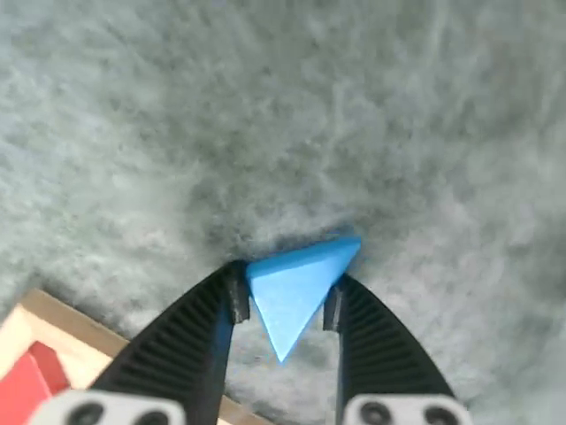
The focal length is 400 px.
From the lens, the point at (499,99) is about 8.8 centimetres away.
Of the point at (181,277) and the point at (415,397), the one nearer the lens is the point at (415,397).
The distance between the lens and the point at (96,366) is 12.4 centimetres.
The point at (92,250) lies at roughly 11.5 centimetres from the camera.
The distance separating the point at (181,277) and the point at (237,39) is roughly 6.8 centimetres.
